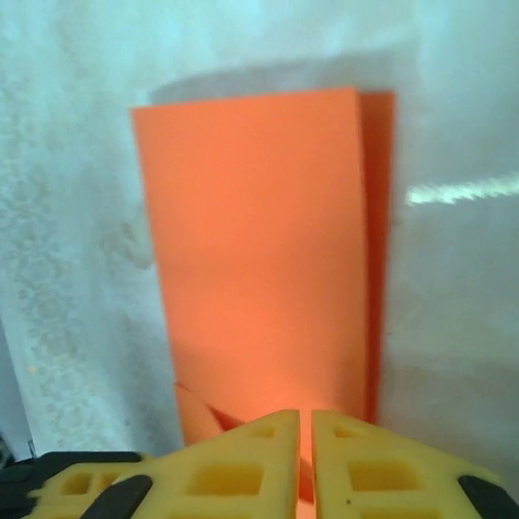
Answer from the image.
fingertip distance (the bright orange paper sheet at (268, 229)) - 2in
